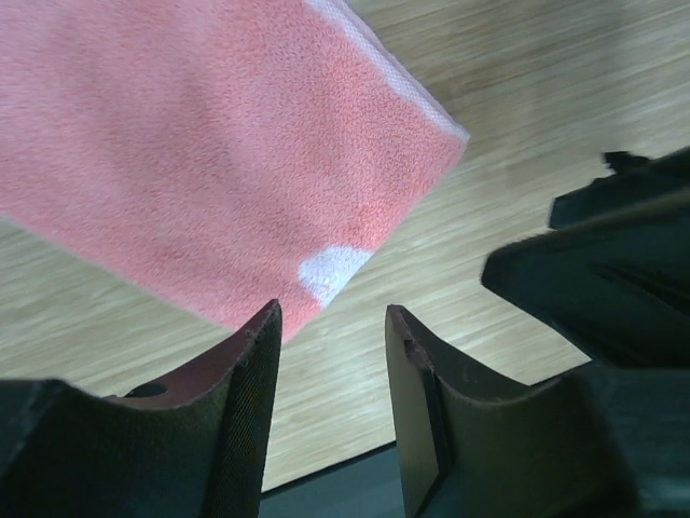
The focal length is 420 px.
- Would you say the surface at 222,401 or the surface at 26,327 is farther from the camera?
- the surface at 26,327
- In this image, which is closer: the surface at 334,449 or the surface at 170,235?
- the surface at 170,235
- Estimate depth: the surface at 605,108.
- ~201 mm
- What's the depth to the surface at 294,311?
- ~194 mm
- What's the as-the-crow-flies distance from the surface at 334,449 to the surface at 609,199?
- ~211 mm
- Work out how far the surface at 609,199 is from the camera's viewpoint.
- ~162 mm
- What's the length of the vector from the surface at 605,108 to the surface at 170,235?
- ~206 mm
- How far are the surface at 26,327 and the surface at 222,401 from each other?
- ~166 mm
